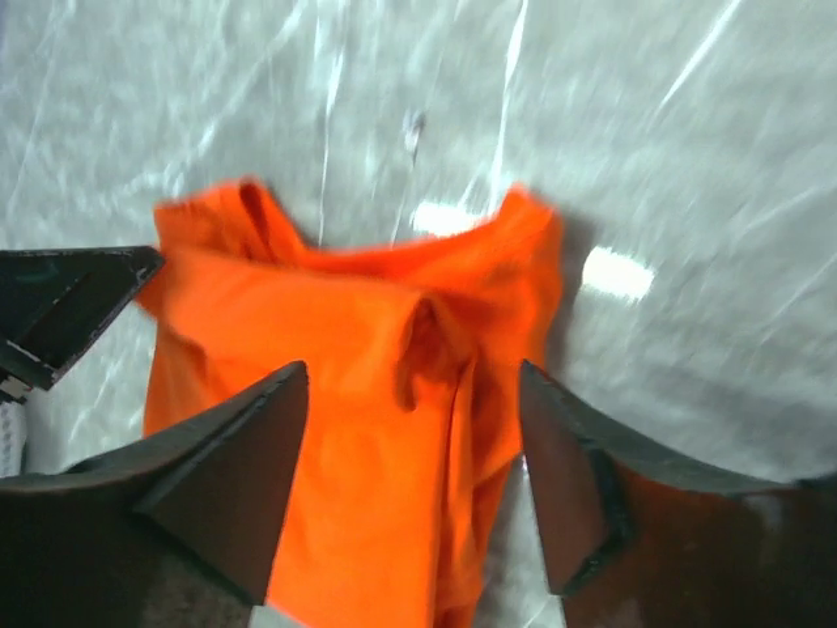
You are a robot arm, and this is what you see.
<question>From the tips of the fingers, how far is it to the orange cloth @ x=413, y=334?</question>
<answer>About 1.4 inches.</answer>
